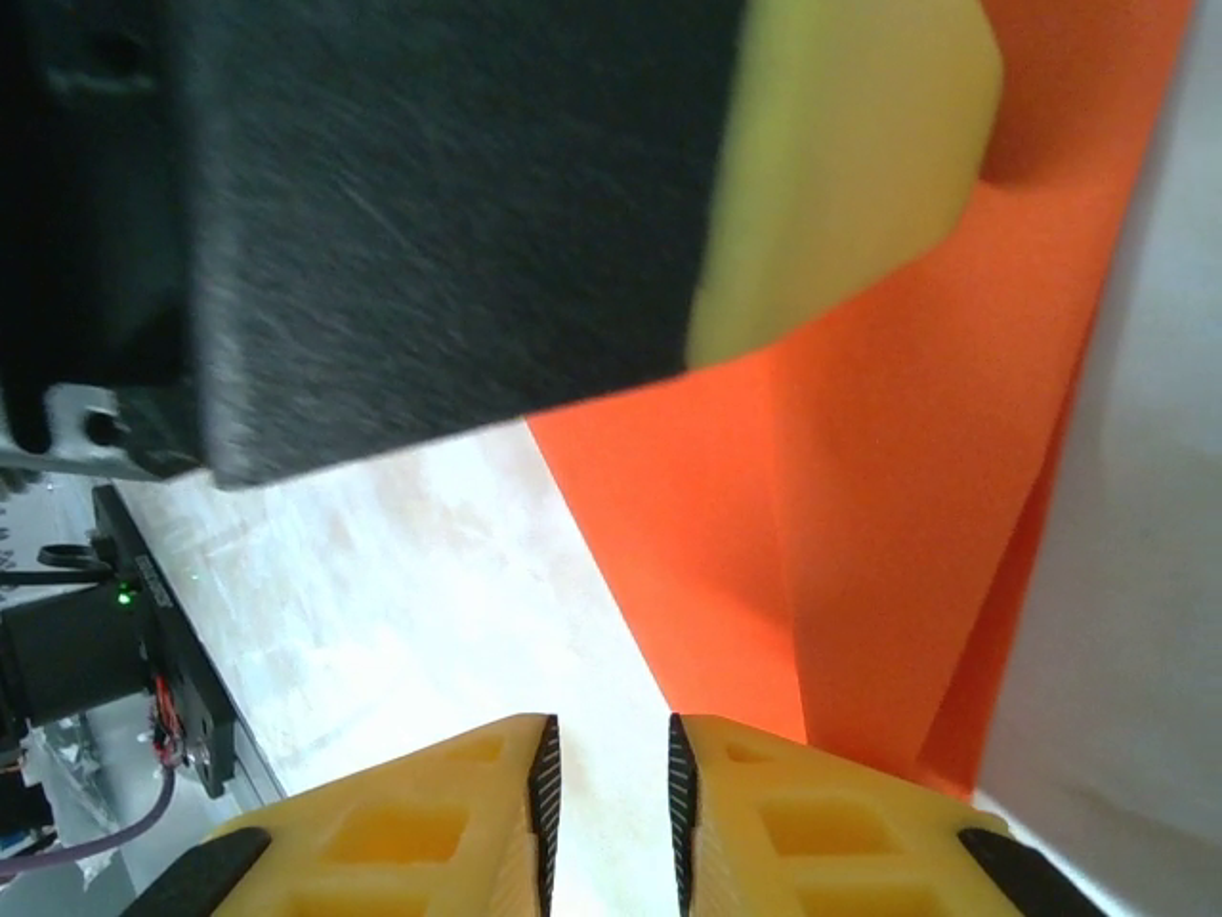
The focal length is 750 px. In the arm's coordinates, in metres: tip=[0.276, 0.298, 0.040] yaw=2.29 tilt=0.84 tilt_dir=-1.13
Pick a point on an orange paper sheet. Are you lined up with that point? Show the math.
Orange paper sheet: pixel (812, 514)
Where the gripper would land if lowered vertically: (760, 667)
Offset right in the picture ≈ 0.007 m
Offset up in the picture ≈ 0.027 m
Picture right, in the arm's axes = (cos(yaw), sin(yaw)) = (cos(2.29), sin(2.29)) = (-0.659, 0.752)
Picture up, in the arm's axes = (-sin(yaw), cos(yaw)) = (-0.752, -0.659)
Move = offset right × picture right + offset up × picture up = 0.007 × (-0.659, 0.752) + 0.027 × (-0.752, -0.659) = (-0.025, -0.013) m
Target = tip + move = (0.276, 0.298) + (-0.025, -0.013) = (0.251, 0.285) m
Distance to move = √((-0.025)² + (-0.013)²) = 0.028 m
Lined up (within 0.02 m)? 0.028 ≥ 0.02, so no
